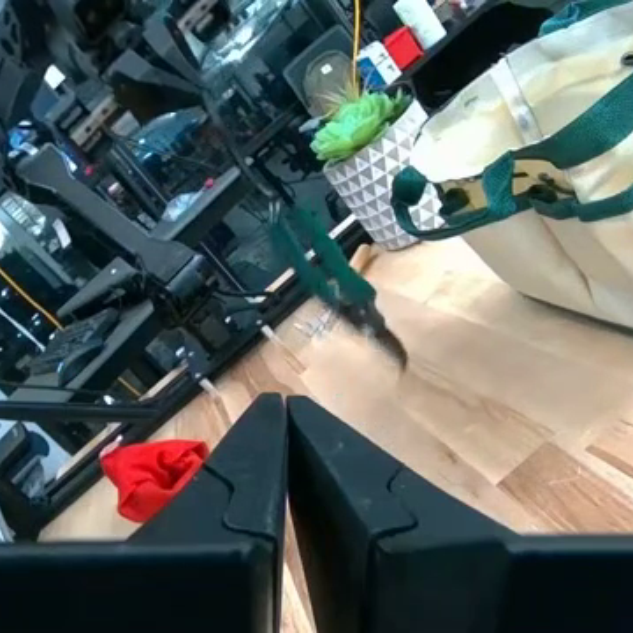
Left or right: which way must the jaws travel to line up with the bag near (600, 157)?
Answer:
right
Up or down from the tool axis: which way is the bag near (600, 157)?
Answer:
up
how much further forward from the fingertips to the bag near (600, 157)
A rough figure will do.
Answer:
approx. 17 centimetres
